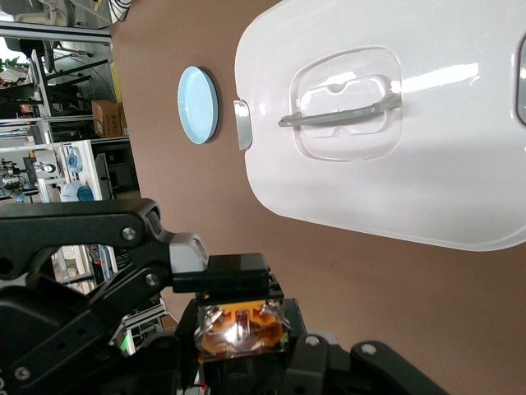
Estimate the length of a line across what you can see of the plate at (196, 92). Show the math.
Real span ≈ 18.4 cm
Edge pixels: (195, 67), (201, 143)
Apparent span = √((201 - 195)² + (143 - 67)²) = 76 px
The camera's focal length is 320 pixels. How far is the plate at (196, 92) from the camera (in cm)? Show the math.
Distance = focal length × real span / apparent span = 320 × 18.4 / 76 = 77.5 cm
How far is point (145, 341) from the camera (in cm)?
12.0
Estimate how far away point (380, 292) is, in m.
0.495
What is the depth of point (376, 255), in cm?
48.6
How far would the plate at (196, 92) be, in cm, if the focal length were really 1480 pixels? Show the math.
Distance = focal length × real span / apparent span = 1480 × 18.4 / 76 = 358.3 cm
